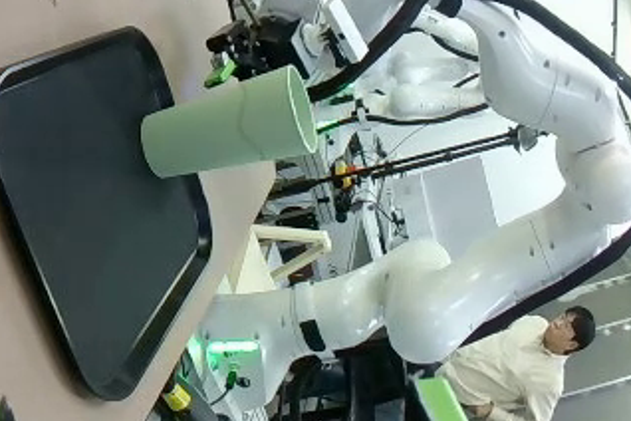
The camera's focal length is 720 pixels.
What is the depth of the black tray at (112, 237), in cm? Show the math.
Actual size ≈ 26.3 cm
Edges: (54, 51), (154, 351)
Apparent size = √((154 - 54)² + (351 - 51)²) = 316 px
Distance = focal length × actual size / apparent size = 720 × 26.3 / 316 = 59.9 cm
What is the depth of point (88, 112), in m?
0.610
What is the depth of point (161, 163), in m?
0.698
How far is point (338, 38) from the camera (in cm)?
80.7
